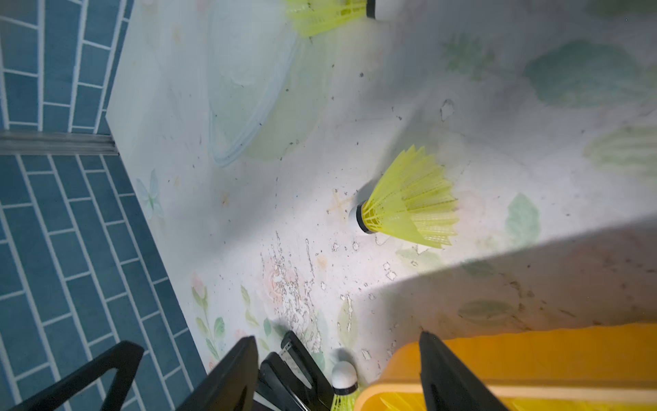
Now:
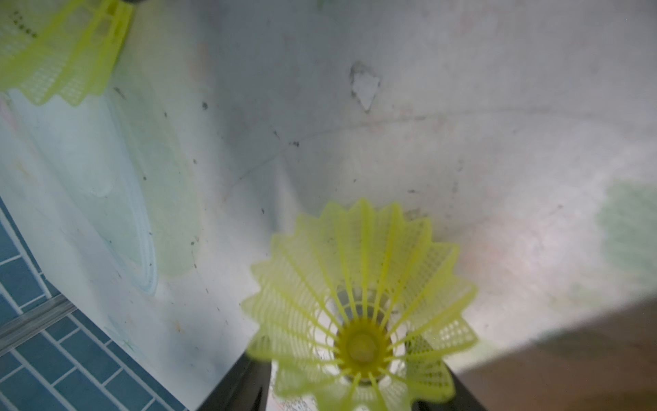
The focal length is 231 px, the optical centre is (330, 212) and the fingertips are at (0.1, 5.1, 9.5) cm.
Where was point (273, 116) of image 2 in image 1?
[396, 99]
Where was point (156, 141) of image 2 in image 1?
[314, 75]
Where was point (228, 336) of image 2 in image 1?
[268, 218]
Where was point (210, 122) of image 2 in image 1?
[359, 84]
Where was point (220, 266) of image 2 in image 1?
[301, 165]
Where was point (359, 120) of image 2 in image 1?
[437, 123]
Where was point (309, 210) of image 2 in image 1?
[386, 154]
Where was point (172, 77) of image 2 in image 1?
[352, 52]
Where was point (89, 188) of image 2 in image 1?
[232, 75]
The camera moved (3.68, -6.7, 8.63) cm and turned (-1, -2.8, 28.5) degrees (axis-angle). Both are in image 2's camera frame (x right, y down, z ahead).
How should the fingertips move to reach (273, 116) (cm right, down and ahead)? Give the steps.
Match in image 1: (396, 99)
Lens distortion: small, but non-square pixels can throw off triangulation
Depth by eye: about 9.3 cm
Right of the camera: about -2.3 cm
Down from the camera: about -3.6 cm
From the fingertips = (right, down, depth) - fingertips = (-2.3, -3.6, 9.3) - (0.1, 5.1, 9.5) = (-2.4, -8.7, -0.2) cm
Would closing now pinch that exact spot? no
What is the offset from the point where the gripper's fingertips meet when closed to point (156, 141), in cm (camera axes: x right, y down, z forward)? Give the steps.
Match in image 1: (314, 75)
Lens distortion: small
Corrected for the turn = (314, 75) rotated by (1, 2.8, -28.5) degrees = (260, 93)
Shift in x = 260 - 156 = 104 px
Pixels from centre = 260 - 330 = -70 px
Depth = (focal length * move right - pixels from centre * move ahead) / shift = (231 * 3.68 - (-70) * 8.63) / 104 = (850.08 - (-604.1)) / 104 = 1454.18 / 104 = 14.0 cm
Right of the camera: about -10.6 cm
Down from the camera: about -4.0 cm
From the fingertips = (right, down, depth) - fingertips = (-10.6, -4.0, 14.0) - (0.1, 5.1, 9.5) = (-10.7, -9.1, 4.5) cm
Would closing now pinch that exact spot? no
